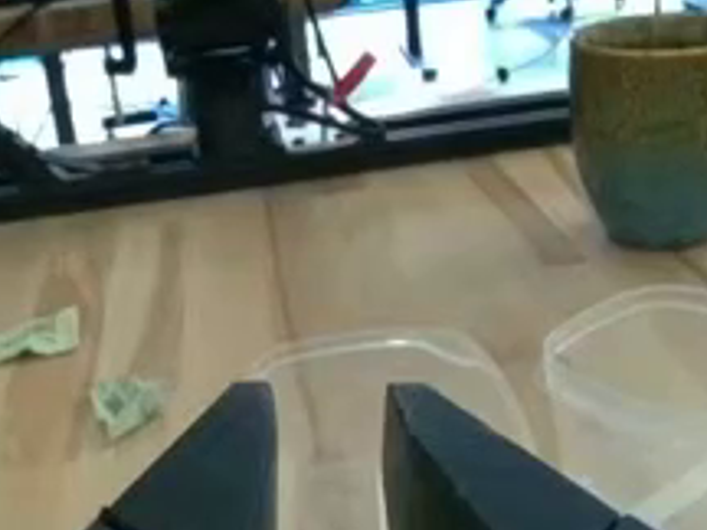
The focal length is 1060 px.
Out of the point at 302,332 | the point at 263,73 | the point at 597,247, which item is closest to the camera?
the point at 302,332

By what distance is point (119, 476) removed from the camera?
43.3 centimetres

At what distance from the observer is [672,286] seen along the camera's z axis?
54.5cm

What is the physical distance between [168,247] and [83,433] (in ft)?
0.725

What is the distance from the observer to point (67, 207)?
2.470ft

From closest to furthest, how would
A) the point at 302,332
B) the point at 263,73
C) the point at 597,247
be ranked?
the point at 302,332, the point at 597,247, the point at 263,73

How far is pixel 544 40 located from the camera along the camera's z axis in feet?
13.213

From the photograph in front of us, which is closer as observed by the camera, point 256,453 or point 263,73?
point 256,453

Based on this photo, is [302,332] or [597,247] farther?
[597,247]

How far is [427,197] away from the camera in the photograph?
2.307 feet

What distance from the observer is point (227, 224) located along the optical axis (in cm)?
70.1

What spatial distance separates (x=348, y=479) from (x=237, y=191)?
37.2 centimetres

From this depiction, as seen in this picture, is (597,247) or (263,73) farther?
(263,73)

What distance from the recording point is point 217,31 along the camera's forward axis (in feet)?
2.338

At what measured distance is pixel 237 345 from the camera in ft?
1.755

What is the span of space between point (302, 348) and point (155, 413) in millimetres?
83

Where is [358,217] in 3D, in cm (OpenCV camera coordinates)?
(0.1, -3.0, 68.3)

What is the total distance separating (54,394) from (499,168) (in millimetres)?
366

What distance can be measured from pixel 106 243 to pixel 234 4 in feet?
0.594

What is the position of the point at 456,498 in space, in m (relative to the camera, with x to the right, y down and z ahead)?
(0.008, 0.018, 0.085)

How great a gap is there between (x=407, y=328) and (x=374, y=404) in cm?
7.6

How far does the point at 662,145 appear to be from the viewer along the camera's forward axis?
55.4 centimetres

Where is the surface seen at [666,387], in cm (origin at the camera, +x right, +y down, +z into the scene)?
(13.0, 5.1, 46.4)
